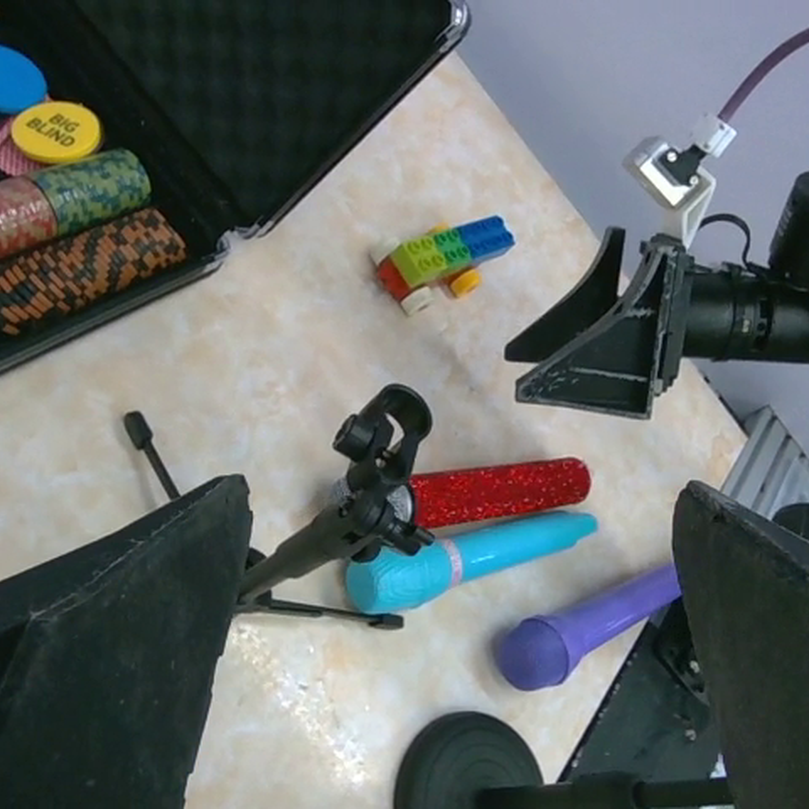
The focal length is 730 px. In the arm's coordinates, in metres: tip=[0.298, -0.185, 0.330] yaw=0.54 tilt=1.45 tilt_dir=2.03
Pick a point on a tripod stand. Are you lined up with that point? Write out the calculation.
Tripod stand: pixel (359, 526)
Spot straight below the gripper: (130, 710)
Error right in the image ~ 0.037 m
Error up in the image ~ 0.046 m
Image right, in the arm's axes = (cos(yaw), sin(yaw)) = (cos(0.54), sin(0.54)) = (0.858, 0.514)
Image up, in the arm's axes = (-sin(yaw), cos(yaw)) = (-0.514, 0.858)
Move = error right * image right + error up * image up = 0.037 * (0.858, 0.514) + 0.046 * (-0.514, 0.858) = (0.008, 0.058) m
New position = tip + move = (0.298, -0.185) + (0.008, 0.058) = (0.306, -0.127) m
Distance to move = sqrt(0.008**2 + 0.058**2) = 0.059 m
Lined up (within 0.02 m)? 0.059 >= 0.02, so no
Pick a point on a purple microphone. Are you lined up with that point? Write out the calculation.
Purple microphone: pixel (538, 653)
Spot straight below the gripper: (130, 710)
Error right in the image ~ 0.247 m
Error up in the image ~ 0.054 m
Image right, in the arm's axes = (cos(yaw), sin(yaw)) = (cos(0.54), sin(0.54)) = (0.858, 0.514)
Image up, in the arm's axes = (-sin(yaw), cos(yaw)) = (-0.514, 0.858)
Move = error right * image right + error up * image up = 0.247 * (0.858, 0.514) + 0.054 * (-0.514, 0.858) = (0.184, 0.173) m
New position = tip + move = (0.298, -0.185) + (0.184, 0.173) = (0.482, -0.012) m
Distance to move = sqrt(0.184**2 + 0.173**2) = 0.253 m
Lined up (within 0.02 m)? 0.253 >= 0.02, so no
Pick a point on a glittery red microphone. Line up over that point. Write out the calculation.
Glittery red microphone: pixel (487, 492)
Spot straight below the gripper: (130, 710)
Error right in the image ~ 0.209 m
Error up in the image ~ 0.164 m
Image right, in the arm's axes = (cos(yaw), sin(yaw)) = (cos(0.54), sin(0.54)) = (0.858, 0.514)
Image up, in the arm's axes = (-sin(yaw), cos(yaw)) = (-0.514, 0.858)
Move = error right * image right + error up * image up = 0.209 * (0.858, 0.514) + 0.164 * (-0.514, 0.858) = (0.095, 0.248) m
New position = tip + move = (0.298, -0.185) + (0.095, 0.248) = (0.393, 0.063) m
Distance to move = sqrt(0.095**2 + 0.248**2) = 0.266 m
Lined up already (within 0.02 m)? 0.266 >= 0.02, so no
